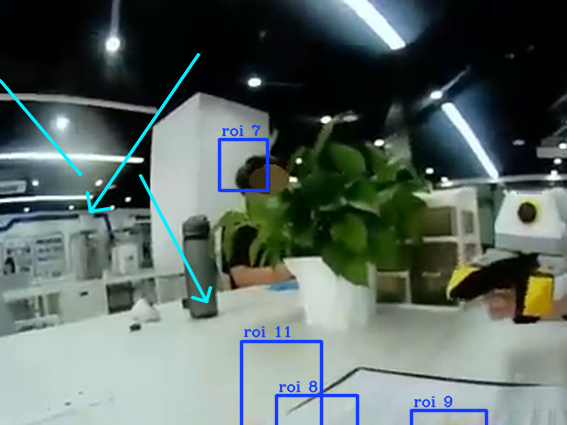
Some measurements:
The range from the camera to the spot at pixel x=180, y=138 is 3495 millimeters.
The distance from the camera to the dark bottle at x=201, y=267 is 741 millimeters.
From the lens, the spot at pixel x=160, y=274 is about 2970 millimeters away.
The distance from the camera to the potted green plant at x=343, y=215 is 478 millimeters.
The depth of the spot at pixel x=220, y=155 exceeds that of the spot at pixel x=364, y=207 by 3047 millimeters.
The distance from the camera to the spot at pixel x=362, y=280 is 486 millimeters.
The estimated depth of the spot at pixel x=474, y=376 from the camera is 267 millimeters.
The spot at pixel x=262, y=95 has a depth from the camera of 3962 millimeters.
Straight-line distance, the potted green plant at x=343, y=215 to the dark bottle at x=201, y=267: 397 millimeters.
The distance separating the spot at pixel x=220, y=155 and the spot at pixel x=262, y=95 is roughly 1030 millimeters.
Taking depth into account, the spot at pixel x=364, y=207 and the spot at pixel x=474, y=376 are 256 millimeters apart.
